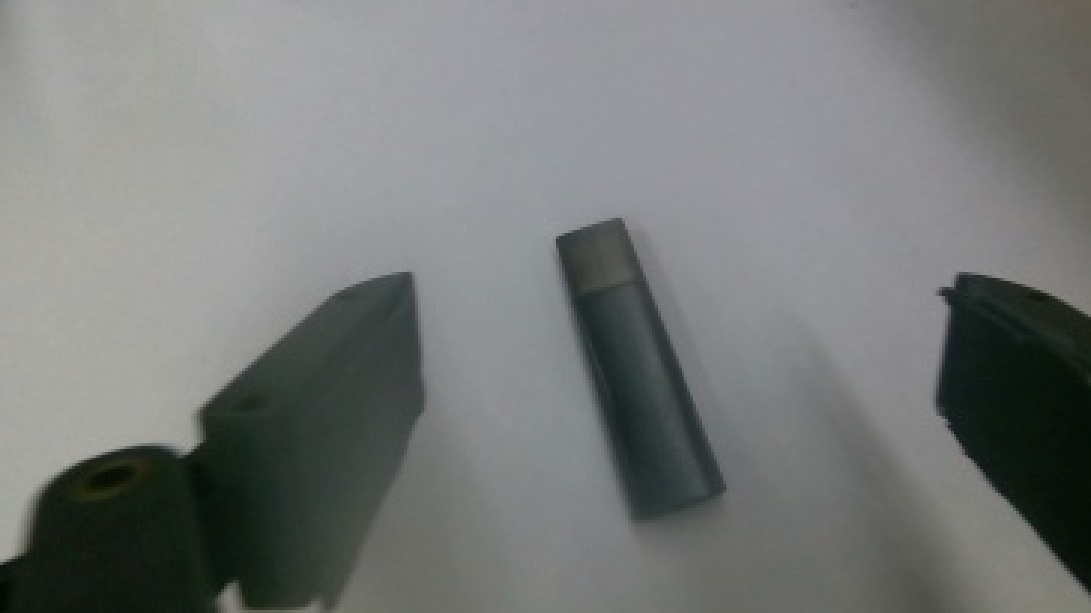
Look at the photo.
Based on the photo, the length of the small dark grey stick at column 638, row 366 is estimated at 6.1 centimeters.
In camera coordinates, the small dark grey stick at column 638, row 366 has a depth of 13.0 centimeters.
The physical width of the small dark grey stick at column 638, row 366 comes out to 1.7 centimeters.
